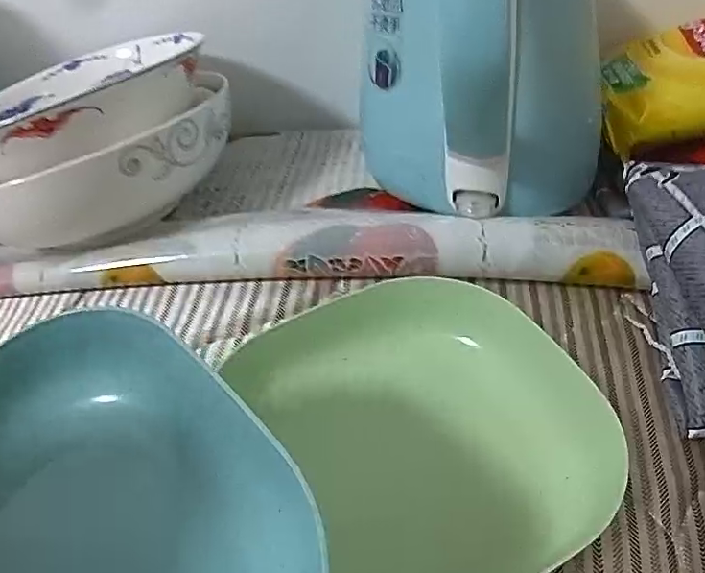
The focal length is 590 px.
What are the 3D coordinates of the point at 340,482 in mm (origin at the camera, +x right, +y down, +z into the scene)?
(-4, 74, 216)

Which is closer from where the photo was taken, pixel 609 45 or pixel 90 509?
pixel 90 509

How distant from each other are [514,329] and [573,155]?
0.420 feet

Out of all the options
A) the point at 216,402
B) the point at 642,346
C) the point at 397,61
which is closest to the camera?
the point at 216,402

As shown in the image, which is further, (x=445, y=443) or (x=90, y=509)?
(x=445, y=443)

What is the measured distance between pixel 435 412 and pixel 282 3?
318mm

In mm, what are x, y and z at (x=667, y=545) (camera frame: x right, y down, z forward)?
(121, 88, 184)

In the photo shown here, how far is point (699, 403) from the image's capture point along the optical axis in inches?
8.34

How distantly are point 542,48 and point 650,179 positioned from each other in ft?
0.27

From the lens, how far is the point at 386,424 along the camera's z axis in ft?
0.77

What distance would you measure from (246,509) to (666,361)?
0.665 feet

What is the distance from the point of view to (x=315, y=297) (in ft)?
0.98

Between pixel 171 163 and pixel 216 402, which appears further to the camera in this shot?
pixel 171 163

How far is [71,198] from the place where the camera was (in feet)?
0.95

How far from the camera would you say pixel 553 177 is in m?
0.31

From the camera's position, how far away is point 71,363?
17.3 cm

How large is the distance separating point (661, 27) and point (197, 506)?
1.454ft

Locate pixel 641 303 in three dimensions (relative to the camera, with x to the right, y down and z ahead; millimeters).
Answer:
(148, 1, 281)

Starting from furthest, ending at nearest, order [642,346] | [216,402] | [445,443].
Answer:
[642,346] → [445,443] → [216,402]

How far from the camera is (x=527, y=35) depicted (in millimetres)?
262

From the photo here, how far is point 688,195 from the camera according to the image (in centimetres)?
23.8

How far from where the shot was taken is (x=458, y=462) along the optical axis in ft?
0.72

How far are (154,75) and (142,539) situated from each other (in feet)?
0.83
